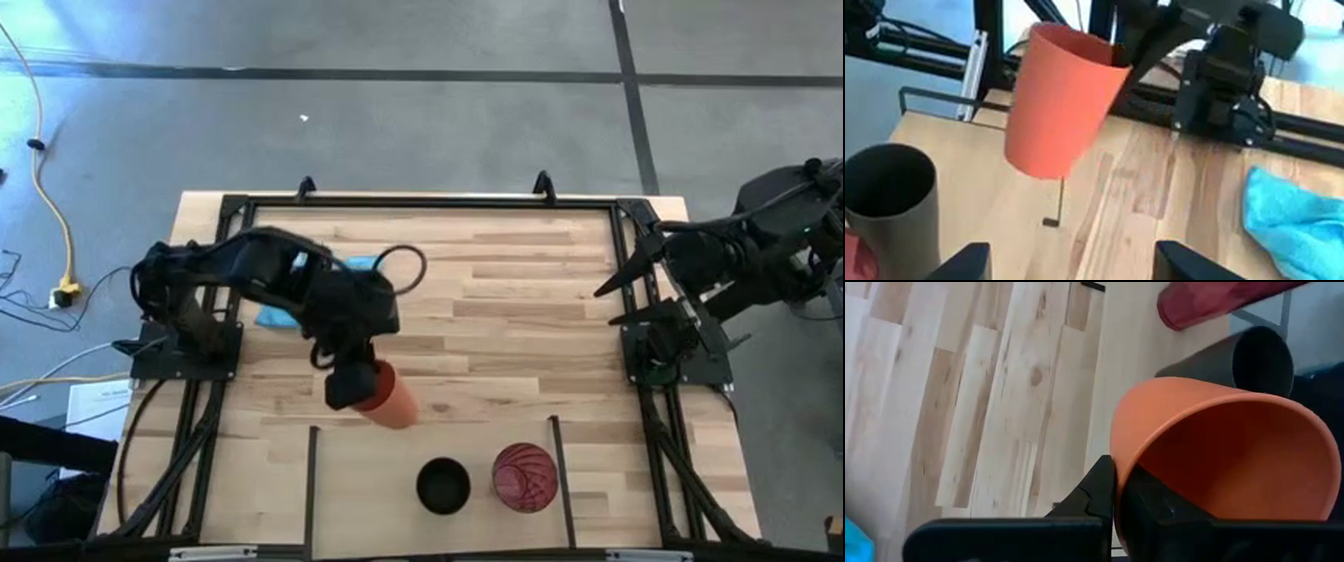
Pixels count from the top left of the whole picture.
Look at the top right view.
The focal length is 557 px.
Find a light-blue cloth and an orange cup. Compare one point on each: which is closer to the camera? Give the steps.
Light-blue cloth: pixel (1315, 247), depth ≈ 66.3 cm
Orange cup: pixel (1059, 103), depth ≈ 38.7 cm
Comparison: 38.7 < 66.3
Closer: orange cup
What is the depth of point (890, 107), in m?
2.170
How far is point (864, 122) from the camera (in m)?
2.110
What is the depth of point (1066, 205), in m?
0.766
